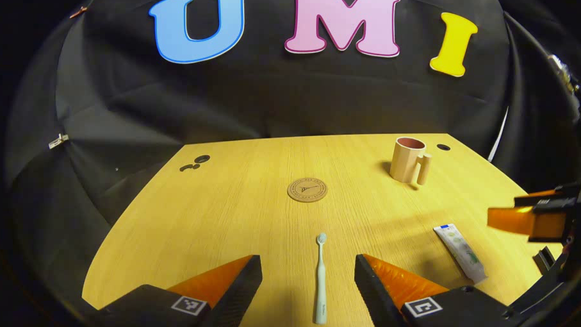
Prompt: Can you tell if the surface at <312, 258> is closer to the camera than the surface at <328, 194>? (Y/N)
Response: Y

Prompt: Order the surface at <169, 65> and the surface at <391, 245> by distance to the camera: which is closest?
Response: surface at <391, 245>

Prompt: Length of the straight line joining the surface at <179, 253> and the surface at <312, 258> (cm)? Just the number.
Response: 23.6

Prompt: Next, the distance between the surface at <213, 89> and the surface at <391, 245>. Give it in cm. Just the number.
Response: 65.6

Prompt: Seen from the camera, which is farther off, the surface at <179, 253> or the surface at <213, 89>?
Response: surface at <213, 89>

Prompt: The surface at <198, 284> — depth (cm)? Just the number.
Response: 9.5

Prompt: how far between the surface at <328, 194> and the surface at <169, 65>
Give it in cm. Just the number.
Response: 63.0

